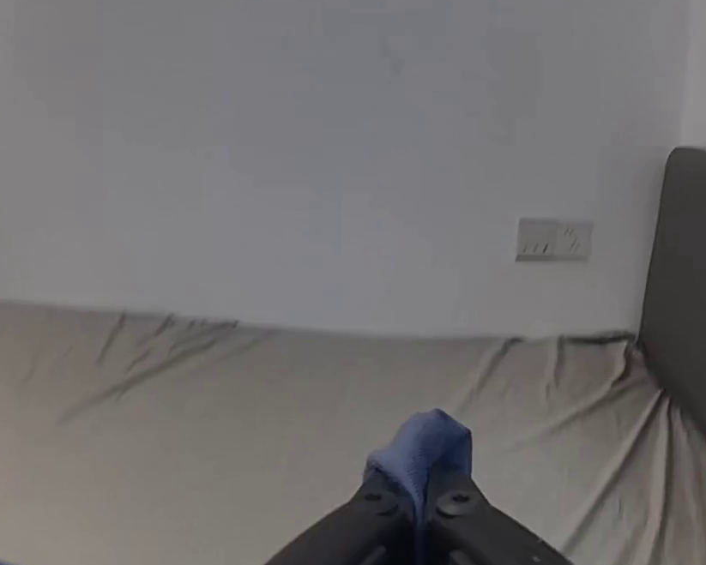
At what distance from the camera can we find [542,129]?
973 millimetres

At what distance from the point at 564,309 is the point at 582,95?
1.684 ft

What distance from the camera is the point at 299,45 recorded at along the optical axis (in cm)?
99.8

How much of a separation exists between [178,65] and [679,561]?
1364mm

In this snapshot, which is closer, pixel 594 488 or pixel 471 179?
pixel 594 488

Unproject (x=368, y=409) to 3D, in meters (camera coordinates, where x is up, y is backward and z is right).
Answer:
(-0.242, -0.911, 0.025)

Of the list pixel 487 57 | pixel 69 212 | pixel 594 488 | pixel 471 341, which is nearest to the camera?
pixel 594 488

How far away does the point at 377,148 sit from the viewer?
1050 mm

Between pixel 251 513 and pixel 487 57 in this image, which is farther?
pixel 487 57

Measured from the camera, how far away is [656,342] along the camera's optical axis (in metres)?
0.94

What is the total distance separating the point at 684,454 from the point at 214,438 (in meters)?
0.83

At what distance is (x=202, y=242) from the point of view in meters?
1.20

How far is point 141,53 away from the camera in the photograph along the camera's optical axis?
105.4 centimetres

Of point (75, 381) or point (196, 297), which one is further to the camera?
point (196, 297)

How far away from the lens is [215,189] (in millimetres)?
1145

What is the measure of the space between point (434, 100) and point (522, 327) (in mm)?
581

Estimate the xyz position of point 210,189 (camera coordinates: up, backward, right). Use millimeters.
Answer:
(219, -1147, -350)

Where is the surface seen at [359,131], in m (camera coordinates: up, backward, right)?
(0.332, -1.044, 0.008)

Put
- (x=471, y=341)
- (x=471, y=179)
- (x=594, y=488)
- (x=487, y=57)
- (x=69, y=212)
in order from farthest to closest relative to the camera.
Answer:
(x=69, y=212)
(x=471, y=341)
(x=471, y=179)
(x=487, y=57)
(x=594, y=488)

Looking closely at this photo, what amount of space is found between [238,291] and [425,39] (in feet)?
2.45

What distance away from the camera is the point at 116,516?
647 millimetres

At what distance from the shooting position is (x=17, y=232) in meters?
1.29

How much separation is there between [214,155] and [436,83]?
0.54 metres
